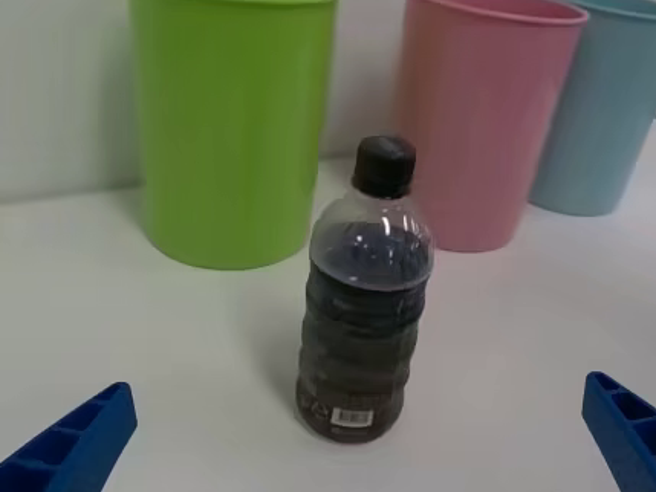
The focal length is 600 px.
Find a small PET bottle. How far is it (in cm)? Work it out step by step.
Location: (363, 291)
Endpoints: (307, 284), (425, 295)
Size in pixels = √((425 − 307)² + (295 − 284)²) = 119 px
Real size ≈ 6.5 cm
Depth = focal length × real size ÷ size in pixels = 600 × 6.5 ÷ 119 = 32.8 cm
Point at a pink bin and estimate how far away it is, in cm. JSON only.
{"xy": [483, 112], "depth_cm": 50.6}
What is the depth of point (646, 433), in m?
0.127
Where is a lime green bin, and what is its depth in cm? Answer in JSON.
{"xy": [234, 109], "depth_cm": 43.5}
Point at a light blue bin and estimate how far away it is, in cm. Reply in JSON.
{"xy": [609, 98], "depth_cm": 60.6}
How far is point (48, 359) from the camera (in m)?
0.395
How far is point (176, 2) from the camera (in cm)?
39.5
